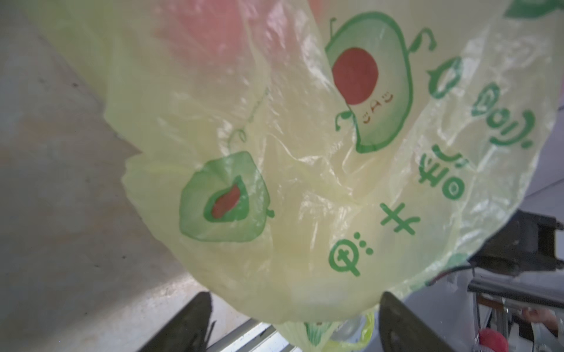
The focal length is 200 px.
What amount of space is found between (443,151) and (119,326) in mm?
206

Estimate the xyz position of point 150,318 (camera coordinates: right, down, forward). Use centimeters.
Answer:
(-9.2, 8.4, 13.1)

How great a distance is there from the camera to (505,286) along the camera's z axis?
19.72 inches

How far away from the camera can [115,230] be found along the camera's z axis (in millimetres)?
121

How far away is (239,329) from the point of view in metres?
0.170

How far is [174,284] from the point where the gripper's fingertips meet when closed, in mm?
94

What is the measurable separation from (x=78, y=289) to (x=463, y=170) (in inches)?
8.36

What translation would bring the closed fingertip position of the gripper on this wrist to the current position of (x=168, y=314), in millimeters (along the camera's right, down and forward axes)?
(-84, 34, 43)

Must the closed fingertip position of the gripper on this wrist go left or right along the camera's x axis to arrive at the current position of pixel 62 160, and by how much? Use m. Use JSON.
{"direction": "left", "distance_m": 0.124}

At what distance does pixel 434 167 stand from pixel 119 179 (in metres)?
0.179

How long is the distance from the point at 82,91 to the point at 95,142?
0.027m

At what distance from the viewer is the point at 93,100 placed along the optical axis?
4.53 inches

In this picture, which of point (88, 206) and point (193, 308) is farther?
point (88, 206)

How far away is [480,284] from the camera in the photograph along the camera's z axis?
1.704 feet

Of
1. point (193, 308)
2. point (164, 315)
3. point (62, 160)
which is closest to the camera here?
point (193, 308)

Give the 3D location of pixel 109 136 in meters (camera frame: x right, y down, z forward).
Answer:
(-0.108, -0.028, 0.120)

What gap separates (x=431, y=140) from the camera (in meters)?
0.096

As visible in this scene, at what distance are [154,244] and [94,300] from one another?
3.9 centimetres

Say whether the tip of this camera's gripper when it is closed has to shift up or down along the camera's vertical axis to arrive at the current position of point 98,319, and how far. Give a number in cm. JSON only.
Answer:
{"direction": "down", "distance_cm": 2.4}

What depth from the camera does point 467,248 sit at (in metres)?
0.102

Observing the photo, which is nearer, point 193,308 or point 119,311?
point 193,308

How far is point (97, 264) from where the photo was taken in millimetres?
116

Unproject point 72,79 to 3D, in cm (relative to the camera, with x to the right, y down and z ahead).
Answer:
(-12.0, -5.5, 11.0)

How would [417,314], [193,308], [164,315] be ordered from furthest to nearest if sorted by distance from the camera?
1. [417,314]
2. [164,315]
3. [193,308]

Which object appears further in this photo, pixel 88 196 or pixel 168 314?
pixel 168 314

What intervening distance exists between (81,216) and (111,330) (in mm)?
67

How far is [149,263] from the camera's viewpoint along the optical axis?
13.1cm
